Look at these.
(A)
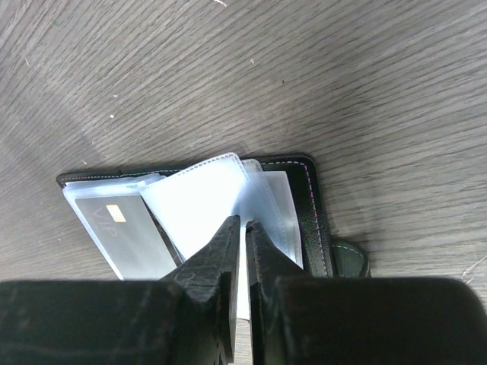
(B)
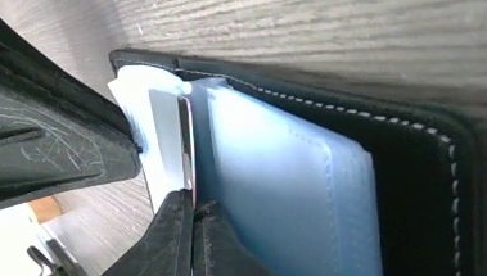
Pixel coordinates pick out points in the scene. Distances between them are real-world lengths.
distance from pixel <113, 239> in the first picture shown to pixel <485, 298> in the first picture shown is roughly 18.3 centimeters
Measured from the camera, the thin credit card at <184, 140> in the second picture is 15.6 centimeters away.
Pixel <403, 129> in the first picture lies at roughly 10.1 centimeters from the camera.
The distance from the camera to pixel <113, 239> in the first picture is 19.3 centimeters.
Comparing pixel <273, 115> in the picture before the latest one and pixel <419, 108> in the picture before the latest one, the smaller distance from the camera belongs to pixel <419, 108> in the picture before the latest one.
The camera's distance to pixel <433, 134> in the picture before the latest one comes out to 9.8 centimeters.
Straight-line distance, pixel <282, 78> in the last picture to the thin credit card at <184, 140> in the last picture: 4.3 centimeters.
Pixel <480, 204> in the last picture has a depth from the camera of 8.6 centimeters.
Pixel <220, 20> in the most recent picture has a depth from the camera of 13.7 centimeters.
